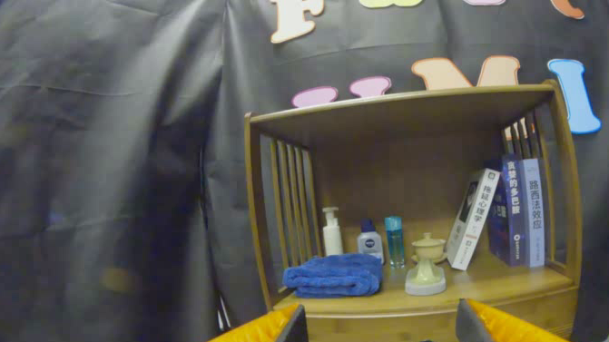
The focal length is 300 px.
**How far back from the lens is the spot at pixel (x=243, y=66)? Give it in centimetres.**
Roughly 99.5 centimetres from the viewpoint.

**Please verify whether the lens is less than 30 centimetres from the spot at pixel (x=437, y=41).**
No.

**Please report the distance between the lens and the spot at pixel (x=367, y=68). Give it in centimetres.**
89.4 centimetres or so.

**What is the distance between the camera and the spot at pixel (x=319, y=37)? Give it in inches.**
The camera is 37.9 inches from the spot at pixel (x=319, y=37).

